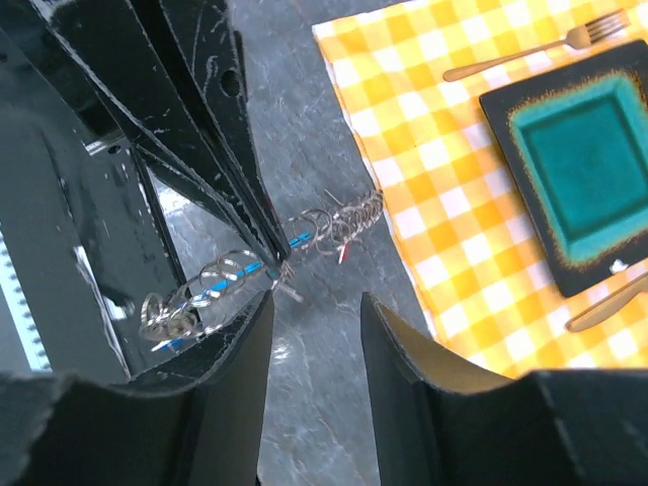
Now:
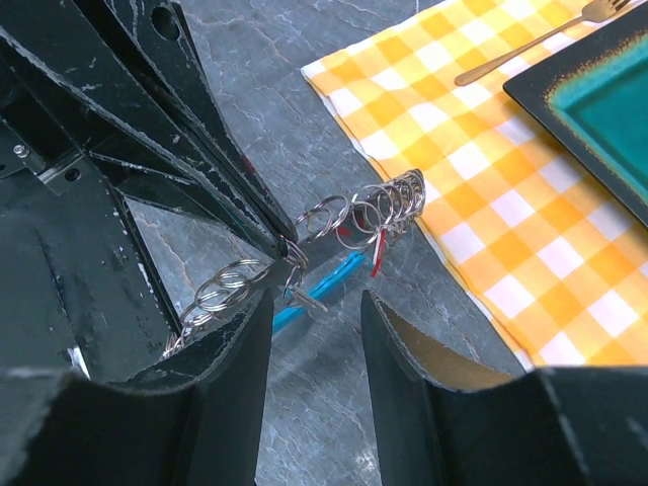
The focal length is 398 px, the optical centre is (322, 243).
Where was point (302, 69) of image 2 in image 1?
[313, 26]
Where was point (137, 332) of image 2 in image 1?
[134, 244]
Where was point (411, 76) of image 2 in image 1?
[408, 60]
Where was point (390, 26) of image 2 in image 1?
[402, 2]
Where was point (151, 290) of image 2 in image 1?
[149, 209]
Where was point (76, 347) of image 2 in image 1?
[81, 247]
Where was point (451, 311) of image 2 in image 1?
[387, 273]
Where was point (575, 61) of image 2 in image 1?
[542, 87]
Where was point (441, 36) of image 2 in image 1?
[444, 26]
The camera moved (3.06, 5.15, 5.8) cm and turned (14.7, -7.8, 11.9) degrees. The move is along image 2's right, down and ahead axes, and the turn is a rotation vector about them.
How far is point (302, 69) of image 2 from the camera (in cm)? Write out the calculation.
In image 1: (313, 26)
Lens distortion: small
Without the rotation = (313, 26) rotated by (-14.7, 7.8, -11.9) degrees = (335, 144)
Parallax in y = 144 − 69 = 75 px
Pixels from centre = 144 − 243 = -99 px
Depth = (focal length × move down − pixels from centre × move ahead) ÷ parallax = (398 × 5.15 − (-99) × 5.8) ÷ 75 = (2049.7 − (-574.2)) ÷ 75 = 2623.9 ÷ 75 = 35.0 cm
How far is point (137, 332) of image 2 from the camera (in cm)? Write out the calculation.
In image 1: (134, 244)
Lens distortion: small
Without the rotation = (134, 244) rotated by (-14.7, 7.8, -11.9) degrees = (204, 379)
Parallax in x = 204 − 137 = 67 px
Pixels from centre = 204 − 322 = -118 px
Depth = (focal length × move right − pixels from centre × move ahead) ÷ parallax = (398 × 3.06 − (-118) × 5.8) ÷ 67 = (1217.88 − (-684.4)) ÷ 67 = 1902.28 ÷ 67 = 28.4 cm
